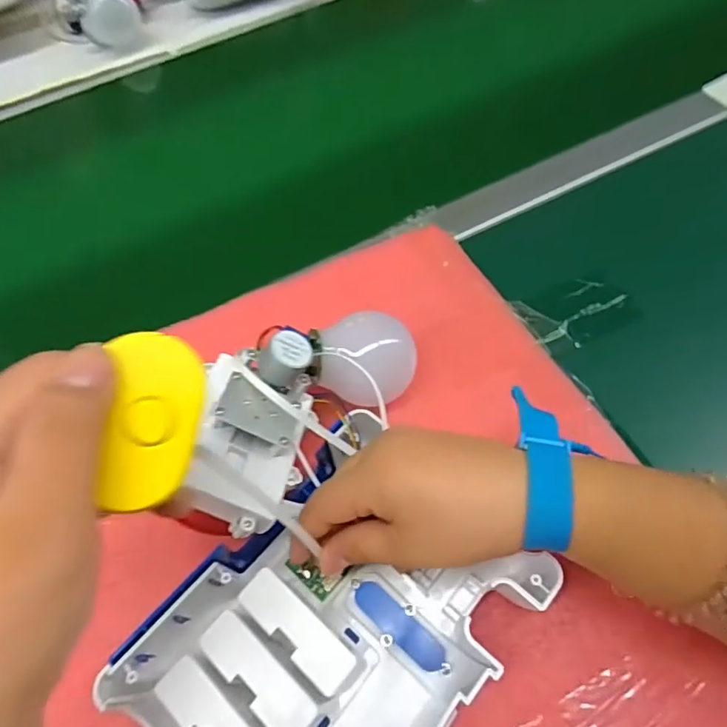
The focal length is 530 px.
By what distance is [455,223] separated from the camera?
17.95 inches

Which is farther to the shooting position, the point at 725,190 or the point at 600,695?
the point at 725,190

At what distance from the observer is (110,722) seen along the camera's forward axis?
0.895 ft

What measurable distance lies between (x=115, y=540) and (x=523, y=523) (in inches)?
9.27

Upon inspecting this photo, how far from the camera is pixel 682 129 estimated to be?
1.560ft

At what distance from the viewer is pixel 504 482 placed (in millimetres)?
227

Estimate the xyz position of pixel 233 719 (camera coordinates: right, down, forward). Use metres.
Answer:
(-0.053, 0.146, 0.218)

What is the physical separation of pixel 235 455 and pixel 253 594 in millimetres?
67

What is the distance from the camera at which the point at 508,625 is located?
11.00 inches

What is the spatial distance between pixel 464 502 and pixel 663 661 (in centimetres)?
14.2

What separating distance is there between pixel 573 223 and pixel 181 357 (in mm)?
453

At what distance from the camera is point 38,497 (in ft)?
0.443

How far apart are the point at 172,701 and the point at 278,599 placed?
57mm

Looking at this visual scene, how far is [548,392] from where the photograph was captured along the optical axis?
1.129 feet

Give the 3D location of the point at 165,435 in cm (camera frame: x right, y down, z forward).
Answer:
(-6.1, 2.2, 16.4)

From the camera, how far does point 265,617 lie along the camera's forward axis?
0.775 ft

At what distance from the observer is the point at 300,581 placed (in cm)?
29.5

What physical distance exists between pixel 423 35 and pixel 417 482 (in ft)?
2.231

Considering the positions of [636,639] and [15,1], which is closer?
[636,639]

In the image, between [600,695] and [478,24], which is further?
[478,24]

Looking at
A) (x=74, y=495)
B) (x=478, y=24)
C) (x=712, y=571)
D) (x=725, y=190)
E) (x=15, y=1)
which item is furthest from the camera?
(x=15, y=1)

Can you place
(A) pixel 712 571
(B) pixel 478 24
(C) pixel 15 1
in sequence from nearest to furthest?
(A) pixel 712 571, (B) pixel 478 24, (C) pixel 15 1

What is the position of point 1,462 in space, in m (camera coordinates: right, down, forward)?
(-0.094, 0.026, 0.138)
